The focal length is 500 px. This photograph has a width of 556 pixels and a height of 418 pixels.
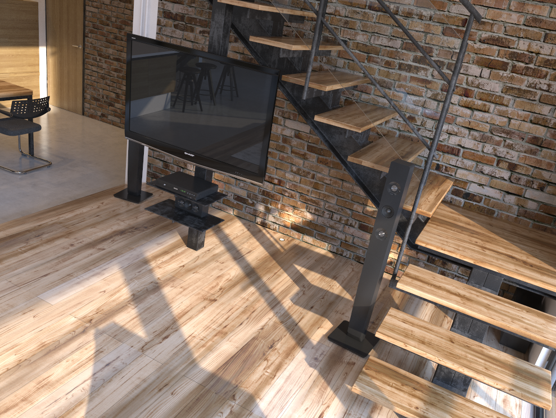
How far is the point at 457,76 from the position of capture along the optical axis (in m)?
2.57

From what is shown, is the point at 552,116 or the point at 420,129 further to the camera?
the point at 552,116

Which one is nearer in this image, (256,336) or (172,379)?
(172,379)

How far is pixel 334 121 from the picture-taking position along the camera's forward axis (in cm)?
301

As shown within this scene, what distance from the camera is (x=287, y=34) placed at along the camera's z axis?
3.94 m

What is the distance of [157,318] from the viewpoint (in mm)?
3061

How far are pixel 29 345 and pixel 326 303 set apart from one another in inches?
74.5

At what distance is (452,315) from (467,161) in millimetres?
1135

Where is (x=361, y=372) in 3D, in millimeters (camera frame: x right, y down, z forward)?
(444, 866, 2631)

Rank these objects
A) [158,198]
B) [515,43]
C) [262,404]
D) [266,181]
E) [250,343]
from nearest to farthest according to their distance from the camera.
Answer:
[262,404] → [250,343] → [515,43] → [266,181] → [158,198]

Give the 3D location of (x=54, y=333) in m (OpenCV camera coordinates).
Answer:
(-1.25, 0.70, 2.78)

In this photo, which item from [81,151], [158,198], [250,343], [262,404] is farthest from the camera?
[81,151]

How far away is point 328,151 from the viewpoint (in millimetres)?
4058

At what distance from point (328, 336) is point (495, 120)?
186 cm

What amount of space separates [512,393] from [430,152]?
1272 mm

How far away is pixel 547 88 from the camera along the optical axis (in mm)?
3243

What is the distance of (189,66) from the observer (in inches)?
130

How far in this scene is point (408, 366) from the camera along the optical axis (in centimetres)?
304

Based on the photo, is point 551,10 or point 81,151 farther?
point 81,151

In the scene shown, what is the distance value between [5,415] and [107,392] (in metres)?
0.44

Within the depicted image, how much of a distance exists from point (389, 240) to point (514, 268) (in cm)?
72

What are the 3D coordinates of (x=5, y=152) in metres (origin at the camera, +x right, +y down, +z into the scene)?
(-3.11, -0.64, 5.71)

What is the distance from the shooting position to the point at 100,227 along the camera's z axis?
4.02 metres
